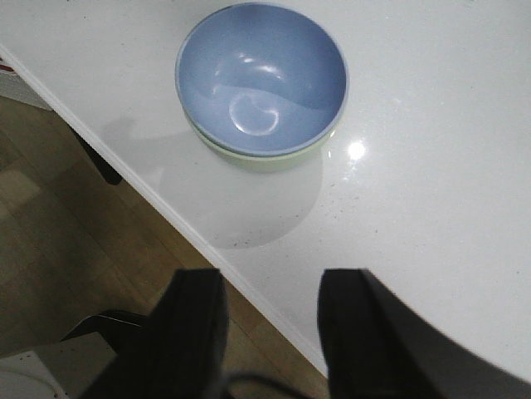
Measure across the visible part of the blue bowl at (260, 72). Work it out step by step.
Actual span: about 13.6 cm
Edges: (176, 80), (347, 80)
Apparent span = 347 - 176 = 171 px
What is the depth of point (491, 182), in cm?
36.2
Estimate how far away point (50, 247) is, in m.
1.18
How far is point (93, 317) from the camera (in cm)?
97.5
